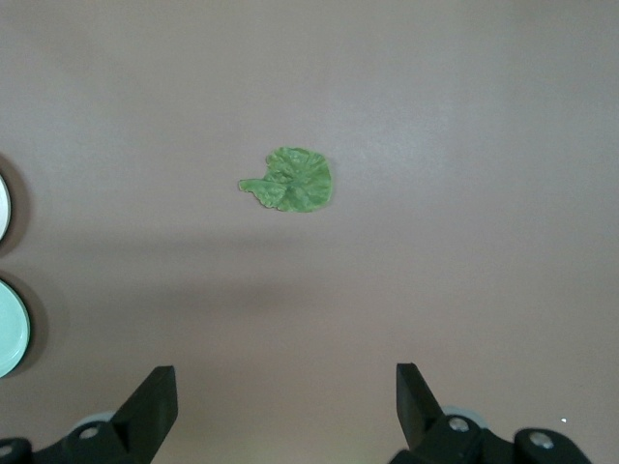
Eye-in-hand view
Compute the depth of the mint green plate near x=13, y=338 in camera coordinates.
620mm
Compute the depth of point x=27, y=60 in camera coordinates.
579mm
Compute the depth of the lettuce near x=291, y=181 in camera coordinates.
598mm
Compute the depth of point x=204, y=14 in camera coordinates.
568mm
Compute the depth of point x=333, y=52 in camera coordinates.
573mm
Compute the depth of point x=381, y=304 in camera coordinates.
622mm
